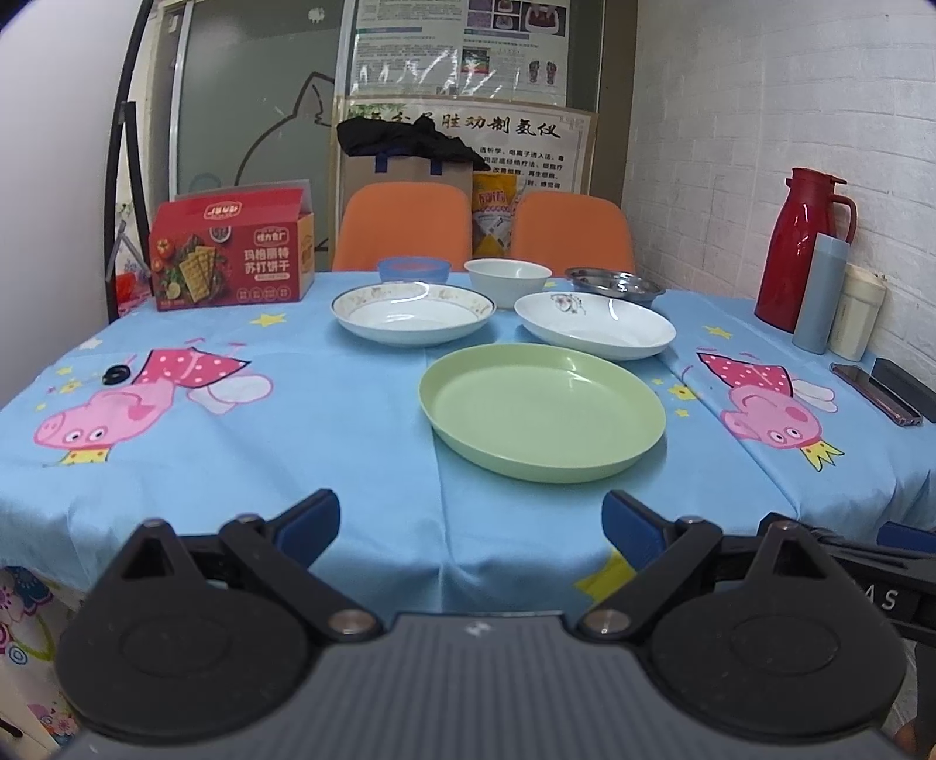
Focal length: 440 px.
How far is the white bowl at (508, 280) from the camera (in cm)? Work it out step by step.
True size ~ 9.3 cm
Edge pixels: (471, 284), (544, 284)
Size in pixels = 544 - 471 = 73 px
Depth = focal length * true size / size in pixels = 440 * 9.3 / 73 = 56.1 cm
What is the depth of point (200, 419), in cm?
26.4
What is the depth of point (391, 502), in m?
0.225
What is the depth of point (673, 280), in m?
1.200
